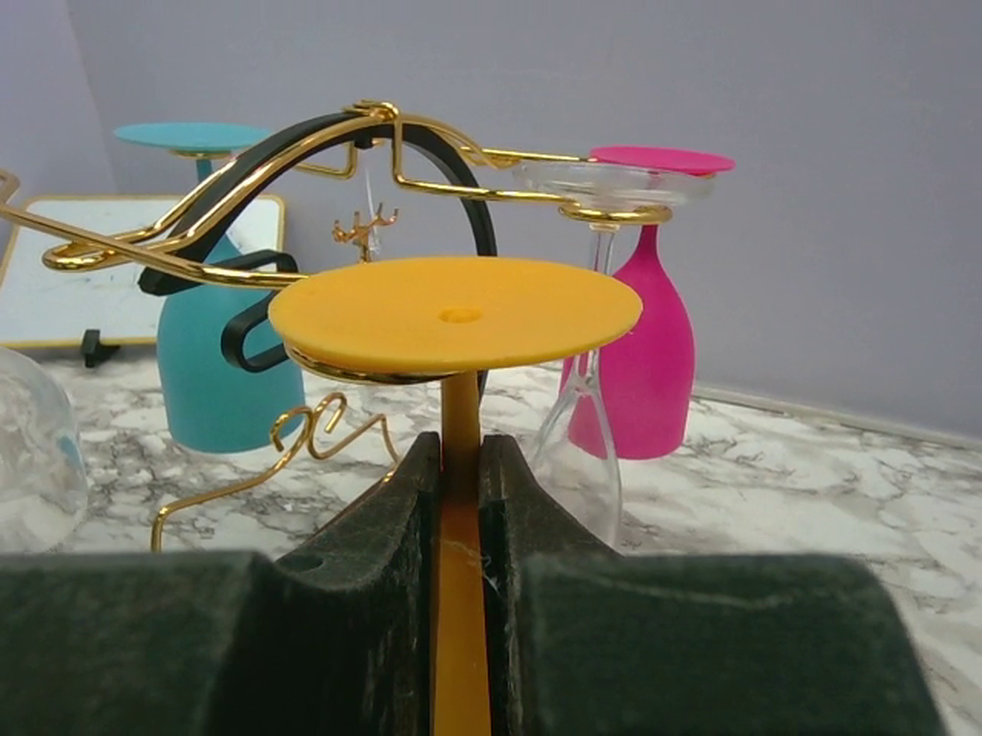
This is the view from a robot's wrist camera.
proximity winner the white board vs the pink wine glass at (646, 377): The pink wine glass
